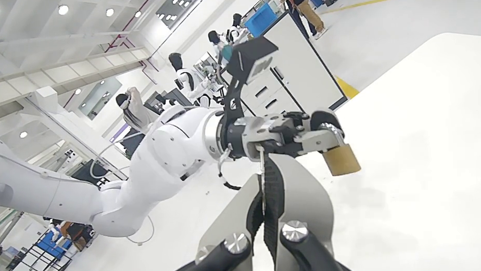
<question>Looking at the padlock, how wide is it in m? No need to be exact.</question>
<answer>Around 0.03 metres.</answer>
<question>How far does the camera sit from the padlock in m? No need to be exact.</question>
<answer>Around 0.29 metres.</answer>
